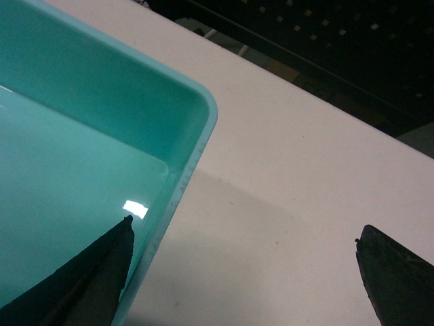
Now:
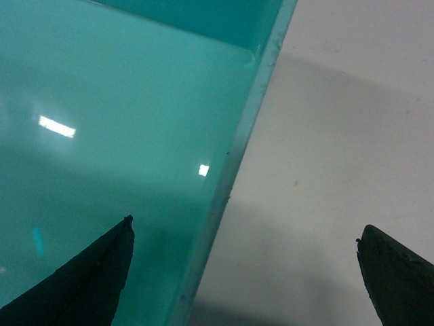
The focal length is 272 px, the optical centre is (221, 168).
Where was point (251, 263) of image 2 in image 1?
out of view
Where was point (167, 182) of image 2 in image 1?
hidden
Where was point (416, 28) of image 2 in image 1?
[296, 171]
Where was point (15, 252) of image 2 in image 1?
out of view
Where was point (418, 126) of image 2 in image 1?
[289, 256]
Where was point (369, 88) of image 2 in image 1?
[255, 219]
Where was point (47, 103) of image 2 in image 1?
out of view
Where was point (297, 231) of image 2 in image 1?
out of view
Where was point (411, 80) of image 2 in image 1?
[289, 215]
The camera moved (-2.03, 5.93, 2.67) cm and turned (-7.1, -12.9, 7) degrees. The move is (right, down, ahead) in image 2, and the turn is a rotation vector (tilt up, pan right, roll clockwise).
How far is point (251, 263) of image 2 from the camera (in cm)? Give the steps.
In image 1: out of view, so can't triangulate
Depth ≈ 15.2 cm
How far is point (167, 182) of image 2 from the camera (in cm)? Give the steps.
In image 1: hidden, so can't triangulate
Depth ≈ 16.1 cm
